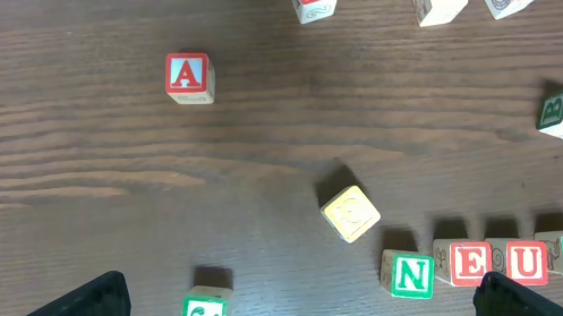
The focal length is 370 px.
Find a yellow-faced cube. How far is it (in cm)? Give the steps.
Pixel: (350, 213)
Edge pixels: (337, 196), (365, 231)
Span in the image = sqrt((365 - 337)**2 + (231 - 196)**2) = 45 px
Actual span ~ 3.2 cm
Depth = focal length * actual span / span in the image = 370 * 3.2 / 45 = 26.3 cm
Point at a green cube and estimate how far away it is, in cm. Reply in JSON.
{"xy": [204, 312], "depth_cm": 24.9}
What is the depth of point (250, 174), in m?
0.29
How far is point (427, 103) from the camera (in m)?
0.30
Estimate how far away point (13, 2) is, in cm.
29.9
